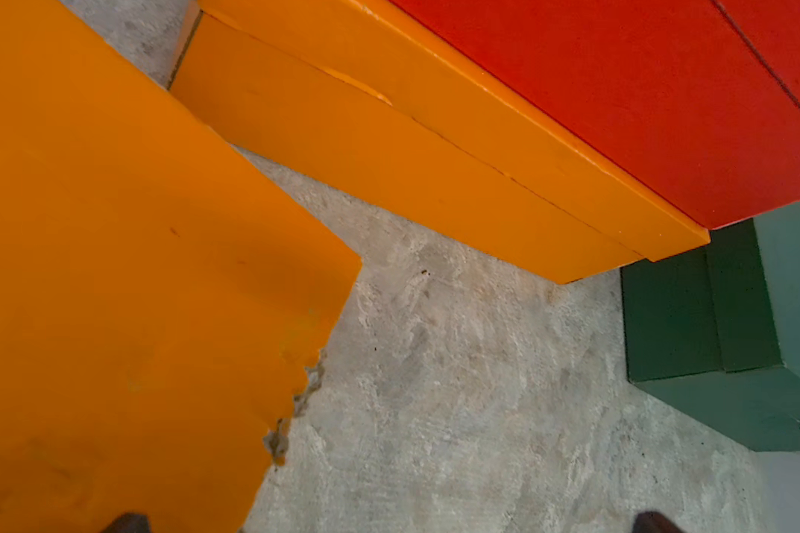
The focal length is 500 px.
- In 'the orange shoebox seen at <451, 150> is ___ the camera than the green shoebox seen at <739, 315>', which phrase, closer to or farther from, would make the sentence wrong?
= farther from
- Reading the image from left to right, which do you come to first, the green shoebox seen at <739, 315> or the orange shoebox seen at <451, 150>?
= the orange shoebox
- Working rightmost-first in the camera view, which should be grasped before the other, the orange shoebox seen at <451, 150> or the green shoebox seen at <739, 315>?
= the green shoebox
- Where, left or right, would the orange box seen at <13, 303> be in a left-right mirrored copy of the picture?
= right
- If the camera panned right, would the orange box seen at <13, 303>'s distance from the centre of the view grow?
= yes
